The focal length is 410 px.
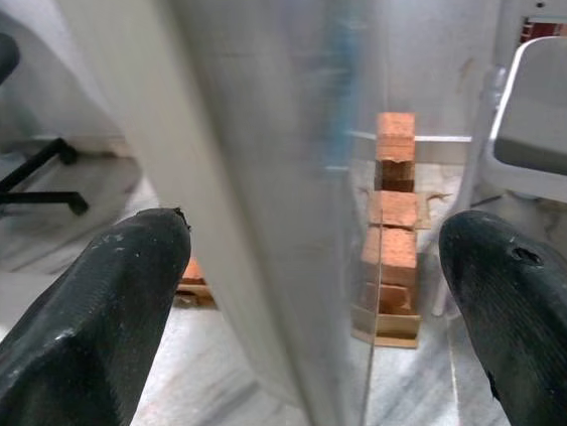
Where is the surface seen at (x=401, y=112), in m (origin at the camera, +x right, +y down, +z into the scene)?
(0.306, -0.261, 1.049)

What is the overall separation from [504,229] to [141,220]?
0.253 feet

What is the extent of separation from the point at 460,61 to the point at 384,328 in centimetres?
62.9

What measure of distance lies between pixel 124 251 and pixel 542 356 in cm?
7.3

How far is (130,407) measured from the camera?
0.076 m

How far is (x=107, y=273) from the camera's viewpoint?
67 mm

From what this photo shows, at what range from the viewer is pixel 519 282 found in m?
0.070

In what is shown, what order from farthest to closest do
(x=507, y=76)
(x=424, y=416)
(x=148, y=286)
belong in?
1. (x=424, y=416)
2. (x=507, y=76)
3. (x=148, y=286)

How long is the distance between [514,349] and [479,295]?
0.045ft

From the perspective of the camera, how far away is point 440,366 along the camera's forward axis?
30.24 inches

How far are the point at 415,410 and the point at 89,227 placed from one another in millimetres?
995

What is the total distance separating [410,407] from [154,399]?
50.0cm

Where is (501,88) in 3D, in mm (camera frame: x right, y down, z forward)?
(310, -178, 570)

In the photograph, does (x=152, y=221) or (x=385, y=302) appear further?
(x=385, y=302)

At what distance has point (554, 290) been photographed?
64mm

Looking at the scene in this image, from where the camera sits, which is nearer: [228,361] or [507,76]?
[507,76]

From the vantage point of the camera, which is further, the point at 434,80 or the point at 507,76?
the point at 434,80

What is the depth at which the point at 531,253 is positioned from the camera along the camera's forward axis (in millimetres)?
72

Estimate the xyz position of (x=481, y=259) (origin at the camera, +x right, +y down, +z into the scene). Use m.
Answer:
(0.041, 0.010, 0.083)

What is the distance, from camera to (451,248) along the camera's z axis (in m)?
0.097

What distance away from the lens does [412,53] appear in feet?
3.049

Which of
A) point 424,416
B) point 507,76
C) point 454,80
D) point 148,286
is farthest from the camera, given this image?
point 454,80

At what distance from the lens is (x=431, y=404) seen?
0.727 meters
